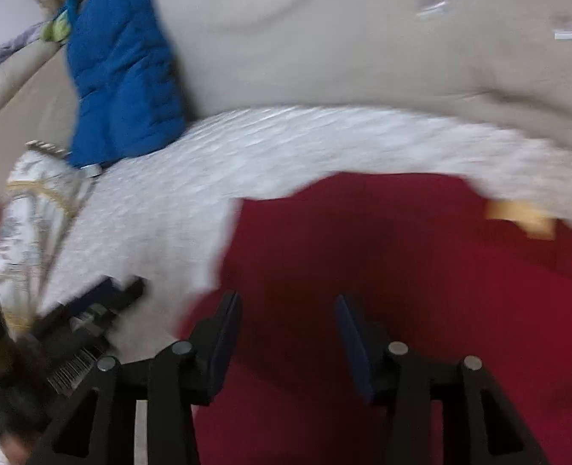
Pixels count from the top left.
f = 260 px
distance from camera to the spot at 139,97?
About 14.6 in.

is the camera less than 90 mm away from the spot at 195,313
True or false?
false

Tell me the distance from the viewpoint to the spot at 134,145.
Roughly 17.5 in from the viewpoint.

